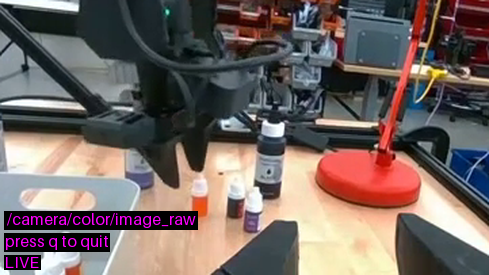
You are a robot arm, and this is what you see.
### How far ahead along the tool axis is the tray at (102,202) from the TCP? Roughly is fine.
24cm

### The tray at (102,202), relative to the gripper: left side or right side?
left

